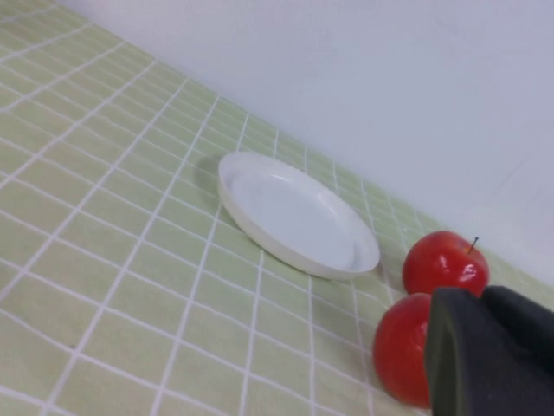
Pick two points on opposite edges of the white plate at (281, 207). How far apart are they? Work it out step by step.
Real size ≈ 19.2 cm
Opposite edges: (218, 170), (374, 267)
Size in pixels = sqrt((374 - 218)^2 + (267 - 170)^2) = 184 px
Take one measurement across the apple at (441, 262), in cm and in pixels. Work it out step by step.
Real size ≈ 8.2 cm
Opposite edges: (404, 261), (487, 265)
Size in pixels = sqrt((487 - 404)^2 + (265 - 261)^2) = 83 px
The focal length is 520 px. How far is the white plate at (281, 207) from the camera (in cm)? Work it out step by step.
Depth = focal length * real size / size in pixels = 520 * 19.2 / 184 = 54.3 cm
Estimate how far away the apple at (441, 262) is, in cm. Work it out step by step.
Depth = focal length * real size / size in pixels = 520 * 8.2 / 83 = 51.4 cm
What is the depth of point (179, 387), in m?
0.31
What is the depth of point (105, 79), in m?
0.66
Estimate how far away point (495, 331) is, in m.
0.09
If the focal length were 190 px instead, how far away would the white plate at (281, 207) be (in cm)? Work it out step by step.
Depth = focal length * real size / size in pixels = 190 * 19.2 / 184 = 19.8 cm
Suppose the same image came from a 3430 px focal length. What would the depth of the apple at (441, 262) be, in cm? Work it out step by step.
Depth = focal length * real size / size in pixels = 3430 * 8.2 / 83 = 338.9 cm
